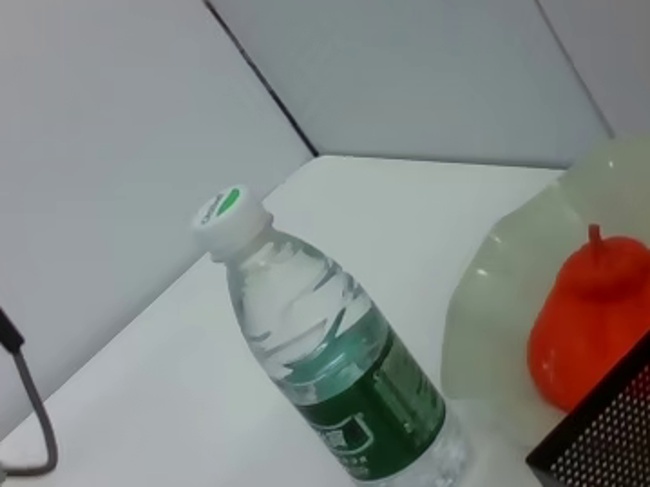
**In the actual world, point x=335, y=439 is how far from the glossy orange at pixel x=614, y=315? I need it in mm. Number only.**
140

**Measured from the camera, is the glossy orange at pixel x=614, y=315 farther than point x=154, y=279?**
nope

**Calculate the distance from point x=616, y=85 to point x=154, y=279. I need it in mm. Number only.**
483

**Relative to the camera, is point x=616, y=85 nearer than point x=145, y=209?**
yep

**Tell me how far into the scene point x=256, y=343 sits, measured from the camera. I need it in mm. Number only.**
498

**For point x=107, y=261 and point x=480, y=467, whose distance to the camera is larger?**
point x=107, y=261

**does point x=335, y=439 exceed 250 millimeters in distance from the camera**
yep

